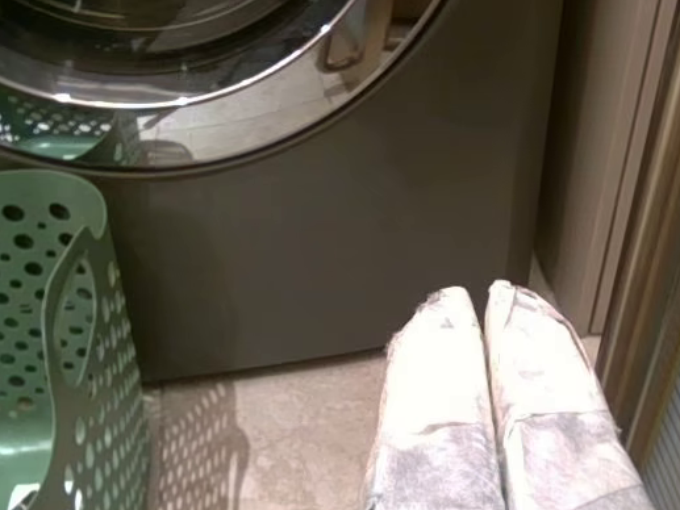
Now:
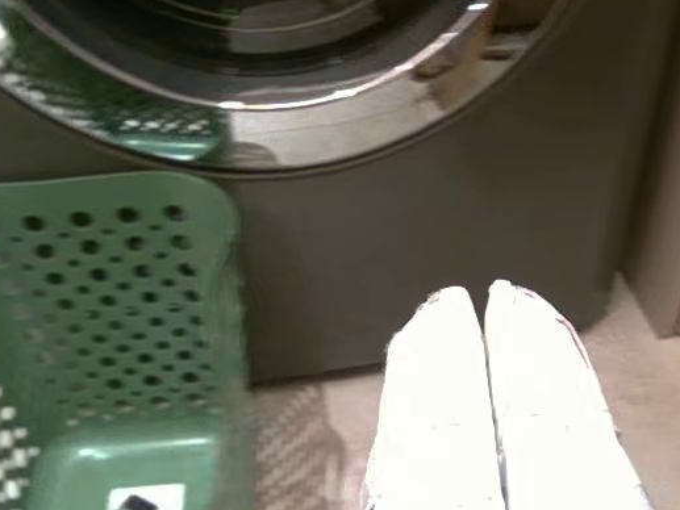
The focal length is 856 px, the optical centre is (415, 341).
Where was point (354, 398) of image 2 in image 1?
[261, 397]
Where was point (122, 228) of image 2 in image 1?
[9, 225]
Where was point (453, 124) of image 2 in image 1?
[336, 123]
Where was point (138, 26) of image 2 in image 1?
[5, 25]
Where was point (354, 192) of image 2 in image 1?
[243, 191]
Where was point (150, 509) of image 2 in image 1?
hidden
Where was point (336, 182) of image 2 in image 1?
[223, 180]
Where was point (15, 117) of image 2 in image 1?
out of view
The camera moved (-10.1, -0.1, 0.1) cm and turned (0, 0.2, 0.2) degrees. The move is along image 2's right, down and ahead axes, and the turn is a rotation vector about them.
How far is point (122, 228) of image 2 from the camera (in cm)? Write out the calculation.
Same point in image 1: (9, 225)
Lens distortion: small
Without the rotation = (9, 225) rotated by (0, -0.2, -0.2) degrees = (5, 226)
Disparity in x = 5 - 122 = -117 px
Pixels from centre = 5 - 415 = -410 px
Depth = (focal length * move right - pixels from centre * move ahead) / disparity = (856 * (-10.1) - (-410) * 0.1) / (-117) = (-8645.6 - (-41)) / (-117) = -8604.6 / (-117) = 73.5 cm
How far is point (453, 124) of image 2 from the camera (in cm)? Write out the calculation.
Same point in image 1: (336, 123)
Lens distortion: small
Without the rotation = (336, 123) rotated by (0, -0.2, -0.2) degrees = (332, 123)
Disparity in x = 332 - 453 = -121 px
Pixels from centre = 332 - 415 = -83 px
Depth = (focal length * move right - pixels from centre * move ahead) / disparity = (856 * (-10.1) - (-83) * 0.1) / (-121) = (-8645.6 - (-8.3)) / (-121) = -8637.3 / (-121) = 71.4 cm
